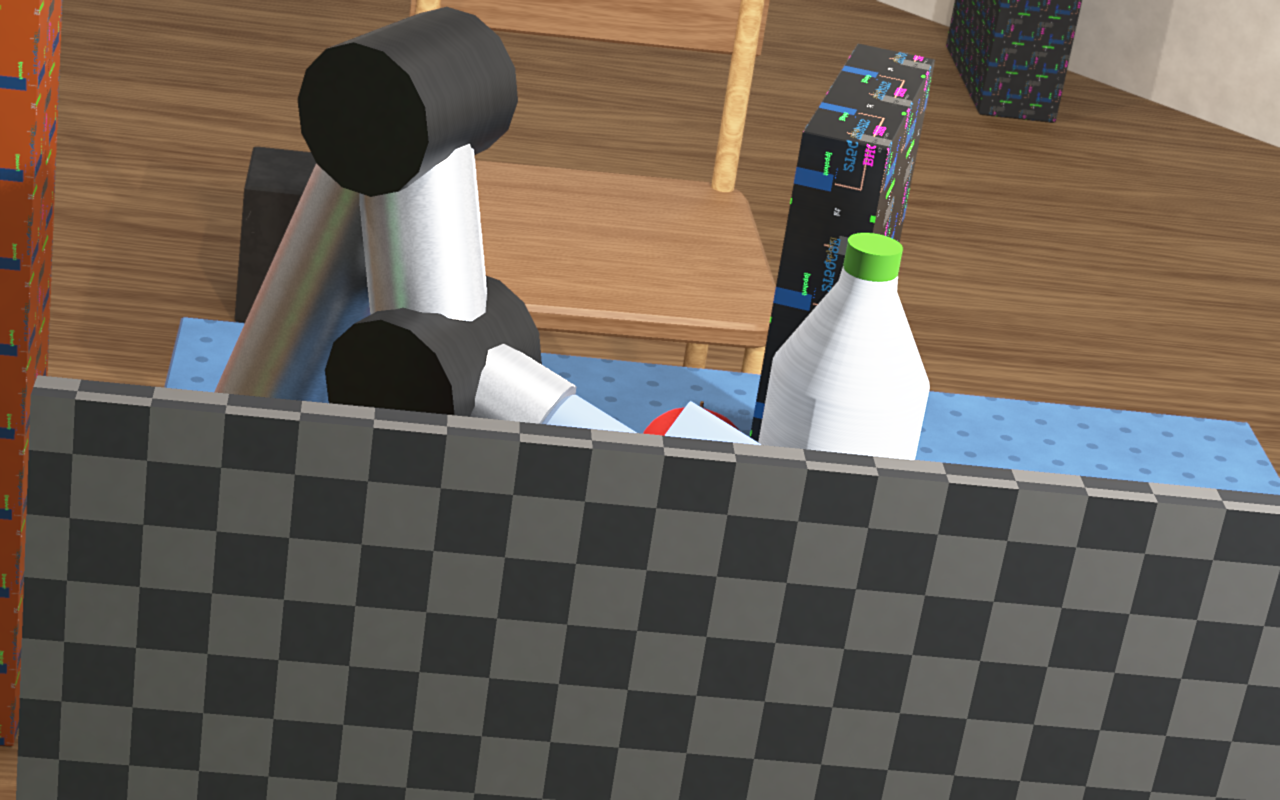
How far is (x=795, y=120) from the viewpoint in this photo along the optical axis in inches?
190.00

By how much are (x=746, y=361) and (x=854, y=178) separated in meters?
1.305

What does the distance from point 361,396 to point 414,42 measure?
0.186 m

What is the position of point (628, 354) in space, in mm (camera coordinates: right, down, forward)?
(-17, -67, 3819)

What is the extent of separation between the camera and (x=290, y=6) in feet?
16.463

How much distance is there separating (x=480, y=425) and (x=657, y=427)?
548mm

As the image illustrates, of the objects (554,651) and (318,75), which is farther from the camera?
(318,75)

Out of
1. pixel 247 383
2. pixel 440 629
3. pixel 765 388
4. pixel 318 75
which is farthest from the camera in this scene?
pixel 765 388

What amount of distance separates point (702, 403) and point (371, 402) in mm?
416

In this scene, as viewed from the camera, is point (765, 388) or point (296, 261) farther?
point (765, 388)

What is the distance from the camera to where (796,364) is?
1428mm

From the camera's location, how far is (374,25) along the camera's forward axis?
4.985m

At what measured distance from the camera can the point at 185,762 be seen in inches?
49.61

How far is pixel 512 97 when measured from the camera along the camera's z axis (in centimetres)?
139.0

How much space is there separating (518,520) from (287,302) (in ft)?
0.897

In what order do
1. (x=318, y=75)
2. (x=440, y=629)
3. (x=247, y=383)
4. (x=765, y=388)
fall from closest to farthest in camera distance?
(x=440, y=629), (x=318, y=75), (x=247, y=383), (x=765, y=388)

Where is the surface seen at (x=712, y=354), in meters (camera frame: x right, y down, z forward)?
(0.107, -0.067, 3.858)

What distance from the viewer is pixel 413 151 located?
4.367ft

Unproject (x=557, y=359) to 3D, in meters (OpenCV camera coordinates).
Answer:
(-0.062, -0.030, 1.960)

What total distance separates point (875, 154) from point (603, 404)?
1.341 feet

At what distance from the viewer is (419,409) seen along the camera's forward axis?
1.351 metres

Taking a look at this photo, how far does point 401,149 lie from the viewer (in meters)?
1.334
